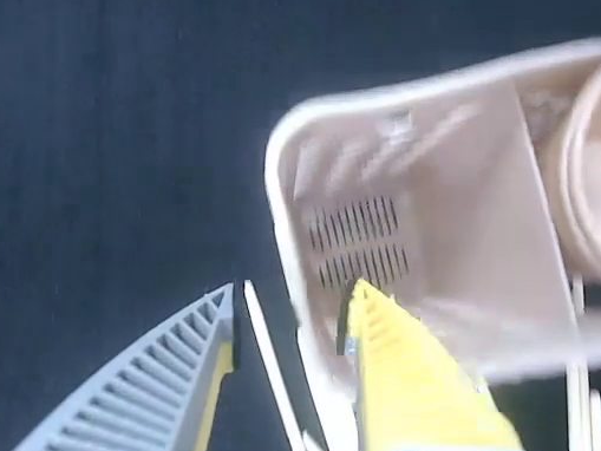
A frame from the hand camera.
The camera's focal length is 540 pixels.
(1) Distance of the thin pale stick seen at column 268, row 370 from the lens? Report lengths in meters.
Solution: approx. 0.280 meters
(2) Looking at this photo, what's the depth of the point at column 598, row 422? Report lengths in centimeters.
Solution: approx. 28.0 centimeters
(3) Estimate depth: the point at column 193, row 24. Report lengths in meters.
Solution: approx. 0.291 meters
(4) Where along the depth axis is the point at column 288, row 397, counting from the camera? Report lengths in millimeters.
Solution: approx. 279 millimeters
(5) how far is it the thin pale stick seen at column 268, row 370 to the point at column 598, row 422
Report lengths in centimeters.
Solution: approx. 17.0 centimeters
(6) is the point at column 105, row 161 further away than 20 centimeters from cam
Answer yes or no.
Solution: yes
